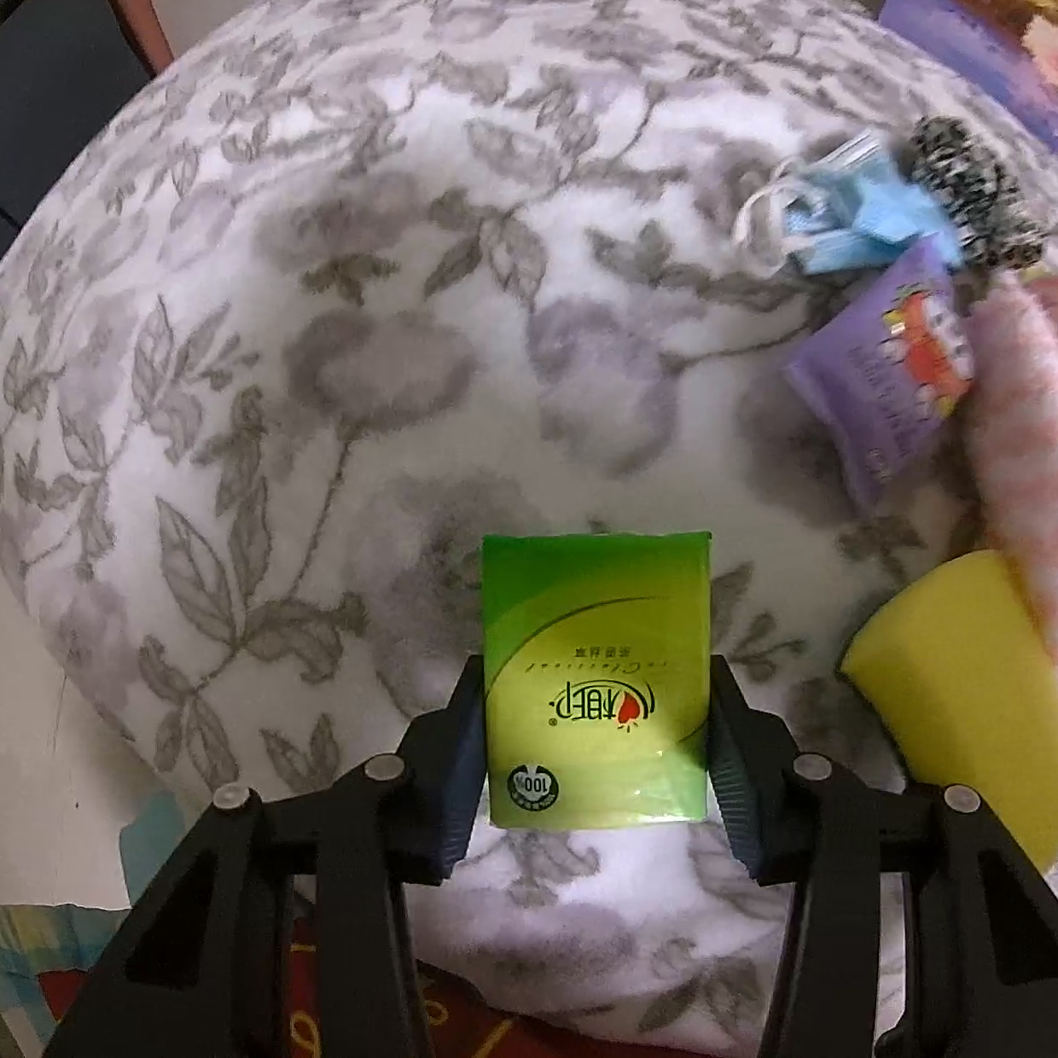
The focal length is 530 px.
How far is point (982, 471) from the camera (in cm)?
13.8
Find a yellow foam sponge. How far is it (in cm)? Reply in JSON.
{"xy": [951, 663], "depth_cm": 10.8}
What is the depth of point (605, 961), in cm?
11.6
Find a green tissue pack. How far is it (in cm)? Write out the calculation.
Position in the image: (595, 624)
Edges: (485, 683), (707, 680)
Apparent span = √((707 − 485)² + (683 − 680)²) = 222 px
Physical span ≈ 4.5 cm
Depth = focal length × physical span ÷ apparent span = 530 × 4.5 ÷ 222 = 10.7 cm
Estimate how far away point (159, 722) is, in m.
0.12
